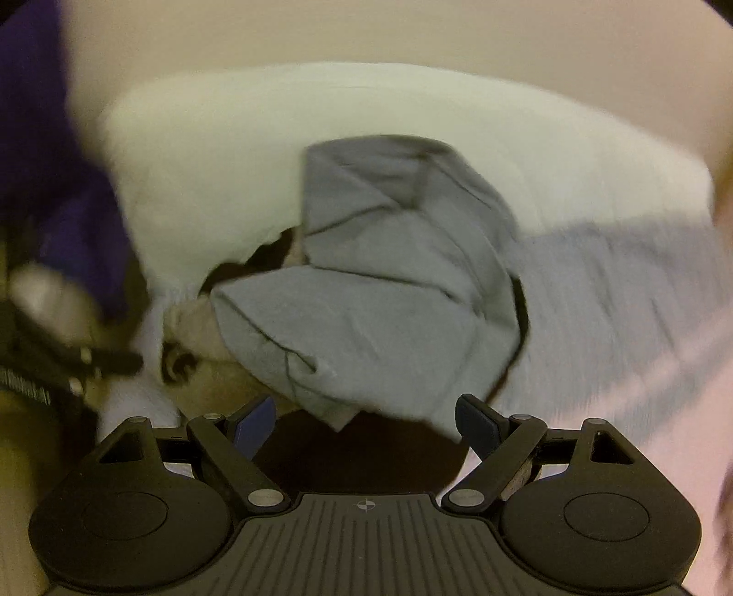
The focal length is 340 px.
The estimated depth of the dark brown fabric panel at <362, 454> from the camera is 11.1 in.
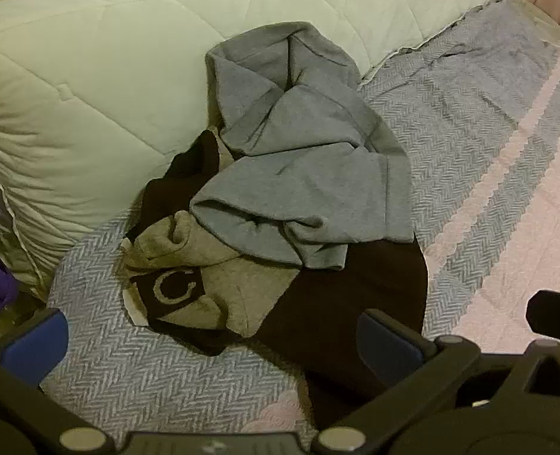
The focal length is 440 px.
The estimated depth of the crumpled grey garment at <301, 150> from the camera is 21.6 in.
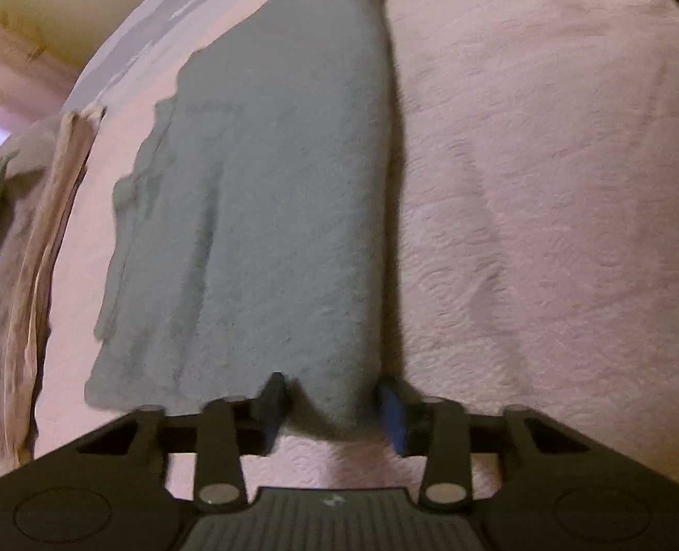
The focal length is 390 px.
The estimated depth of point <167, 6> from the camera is 31.1 in.
